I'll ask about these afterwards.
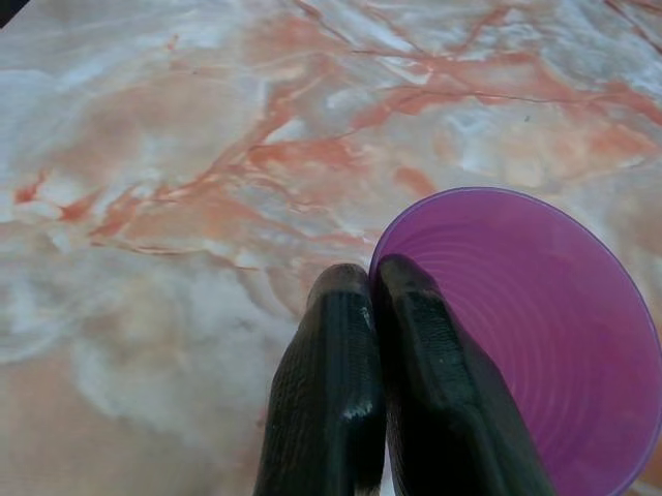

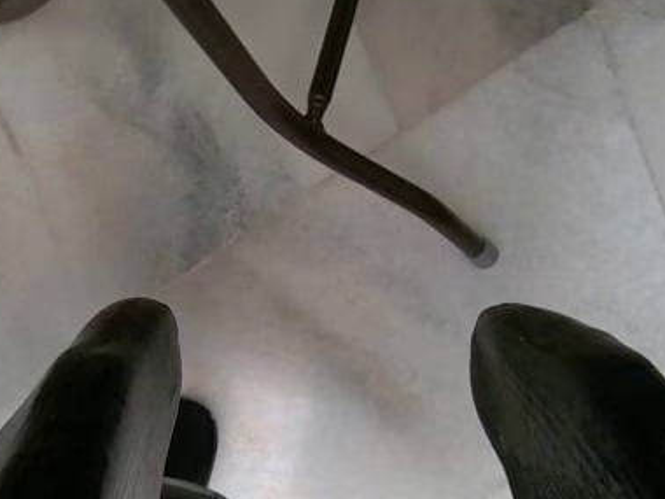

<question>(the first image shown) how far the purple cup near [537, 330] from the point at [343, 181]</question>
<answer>Around 133 millimetres, point to point.</answer>
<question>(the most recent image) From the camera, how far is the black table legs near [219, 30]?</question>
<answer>Approximately 399 millimetres.</answer>
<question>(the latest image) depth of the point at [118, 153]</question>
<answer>It's 634 millimetres away.</answer>
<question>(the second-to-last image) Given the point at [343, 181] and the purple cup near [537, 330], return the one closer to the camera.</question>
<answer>It's the purple cup near [537, 330].</answer>
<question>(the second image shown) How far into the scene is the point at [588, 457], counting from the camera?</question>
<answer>Roughly 71 millimetres from the viewpoint.</answer>
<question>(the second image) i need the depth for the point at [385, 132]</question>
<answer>678 millimetres from the camera.</answer>
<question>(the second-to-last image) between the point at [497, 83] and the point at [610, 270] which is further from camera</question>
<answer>The point at [497, 83], it's more distant.</answer>
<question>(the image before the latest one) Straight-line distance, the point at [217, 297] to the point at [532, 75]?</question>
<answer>About 309 millimetres.</answer>
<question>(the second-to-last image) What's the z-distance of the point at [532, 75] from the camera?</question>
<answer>It's about 339 millimetres away.</answer>
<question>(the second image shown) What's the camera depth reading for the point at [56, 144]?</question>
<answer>627 millimetres from the camera.</answer>
